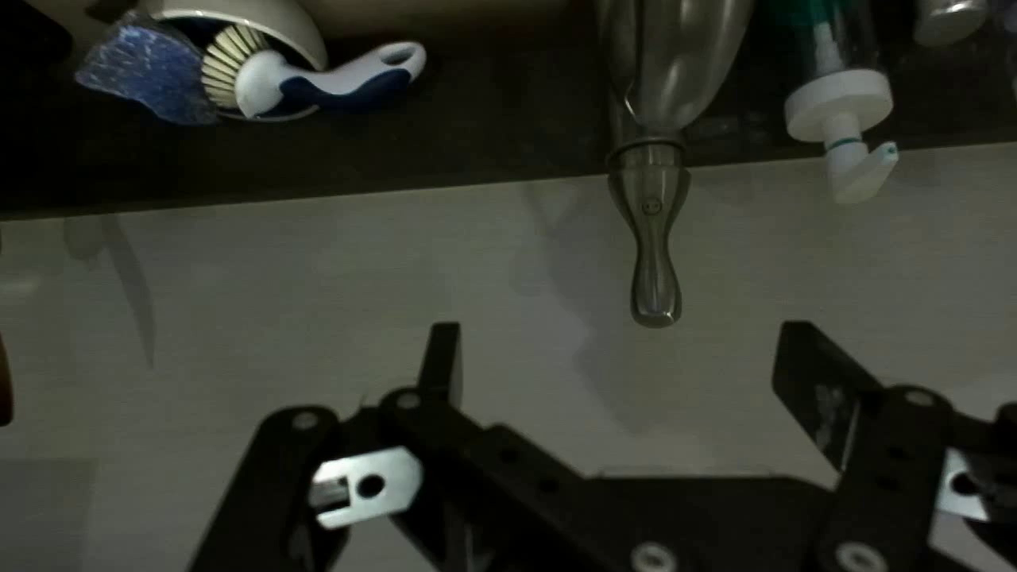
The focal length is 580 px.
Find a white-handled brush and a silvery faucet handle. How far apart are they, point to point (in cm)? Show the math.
White-handled brush: at (249, 76), depth: about 40.8 cm
Silvery faucet handle: at (647, 181), depth: about 33.2 cm
Gap in the image plane: about 27.5 cm
Depth gap = 40.8 - 33.2 = 7.6 cm
Total distance = sqrt(gap in the image plane^2 + depth gap^2) = sqrt(27.5^2 + 7.6^2) = 28.5 cm
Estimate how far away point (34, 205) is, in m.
0.535
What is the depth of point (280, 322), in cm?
48.6
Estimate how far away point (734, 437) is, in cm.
42.1
